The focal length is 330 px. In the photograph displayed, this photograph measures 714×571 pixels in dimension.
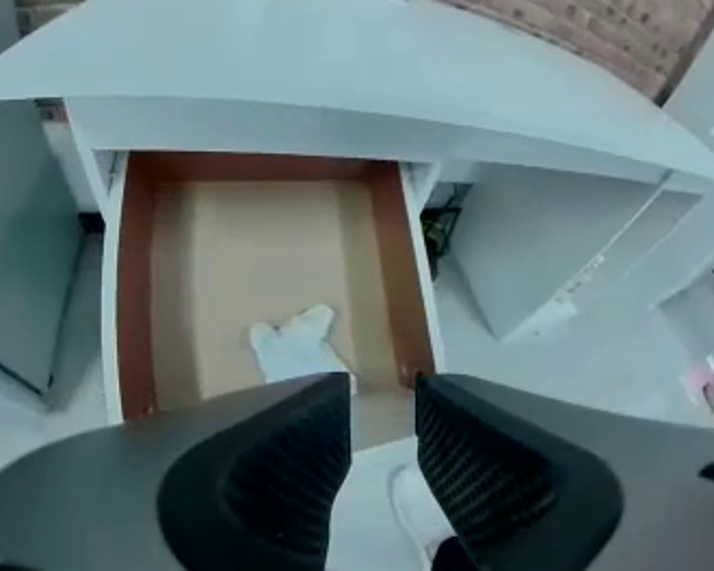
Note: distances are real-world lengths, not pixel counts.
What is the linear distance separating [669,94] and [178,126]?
183.8 cm

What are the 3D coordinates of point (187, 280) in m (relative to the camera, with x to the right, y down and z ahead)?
(-0.200, -0.001, 0.372)

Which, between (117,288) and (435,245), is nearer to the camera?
(117,288)

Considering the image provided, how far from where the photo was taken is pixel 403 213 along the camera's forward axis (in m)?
0.35

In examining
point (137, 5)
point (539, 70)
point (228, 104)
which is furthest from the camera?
point (539, 70)

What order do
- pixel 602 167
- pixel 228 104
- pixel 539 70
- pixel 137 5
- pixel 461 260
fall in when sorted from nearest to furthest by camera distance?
1. pixel 228 104
2. pixel 137 5
3. pixel 602 167
4. pixel 539 70
5. pixel 461 260

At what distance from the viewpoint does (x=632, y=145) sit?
333 mm

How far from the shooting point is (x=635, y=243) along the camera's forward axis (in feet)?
2.52

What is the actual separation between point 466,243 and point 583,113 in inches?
30.97

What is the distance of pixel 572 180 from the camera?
0.66 m

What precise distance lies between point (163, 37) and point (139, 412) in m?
0.33

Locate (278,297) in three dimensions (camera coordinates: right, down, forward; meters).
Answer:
(-0.095, 0.016, 0.398)

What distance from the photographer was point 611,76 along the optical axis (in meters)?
0.69

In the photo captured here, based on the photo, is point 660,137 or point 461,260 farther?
point 461,260

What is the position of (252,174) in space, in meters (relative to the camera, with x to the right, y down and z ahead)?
(-0.137, -0.139, 0.396)

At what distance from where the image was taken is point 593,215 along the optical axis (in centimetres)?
62.2

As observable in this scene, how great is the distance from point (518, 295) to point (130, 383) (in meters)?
0.93

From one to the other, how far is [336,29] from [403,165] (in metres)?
0.17

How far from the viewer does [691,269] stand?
100.7 cm

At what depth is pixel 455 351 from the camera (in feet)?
3.26

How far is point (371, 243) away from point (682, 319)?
1.93 m

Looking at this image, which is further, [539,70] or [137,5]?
[539,70]

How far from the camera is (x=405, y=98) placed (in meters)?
0.20
